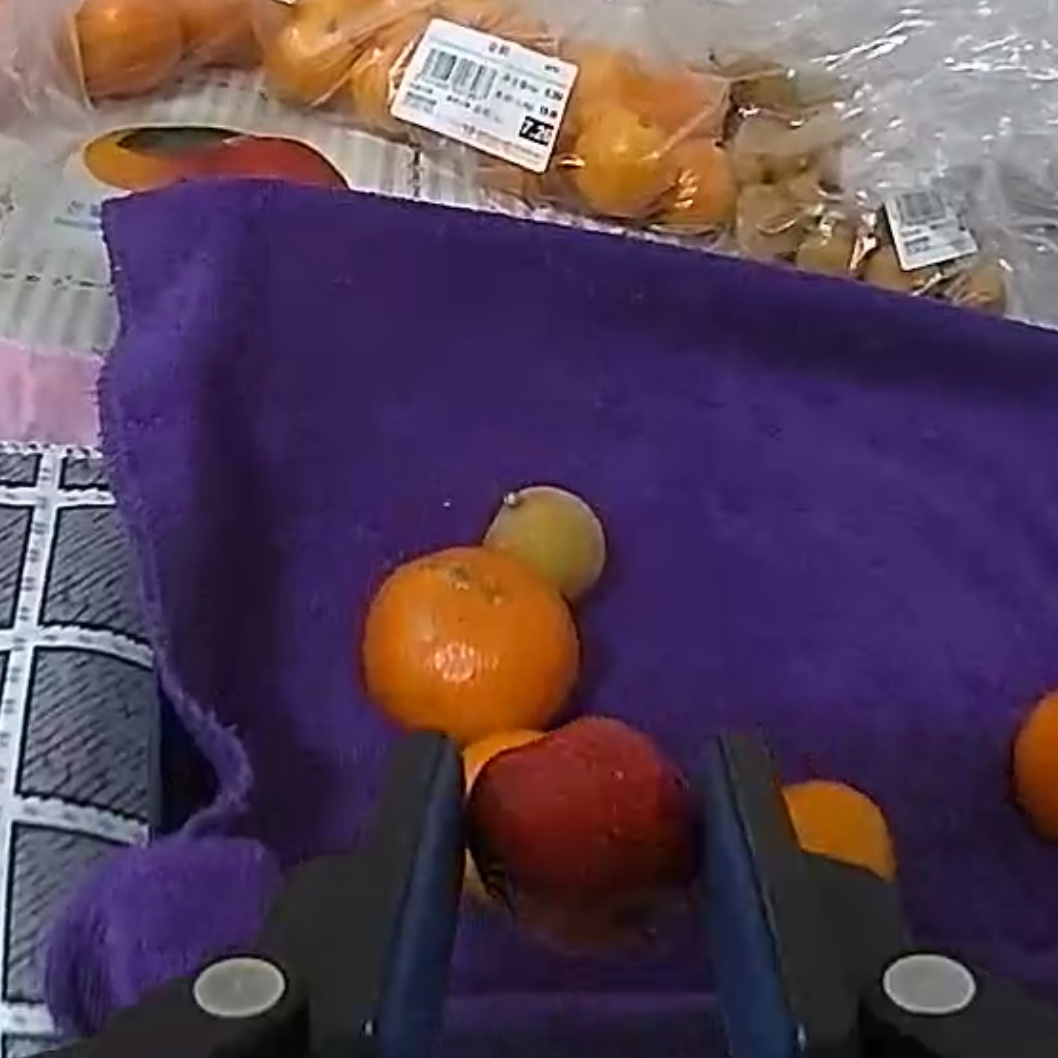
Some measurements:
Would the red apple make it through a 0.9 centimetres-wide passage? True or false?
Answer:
false
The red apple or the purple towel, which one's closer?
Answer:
the red apple
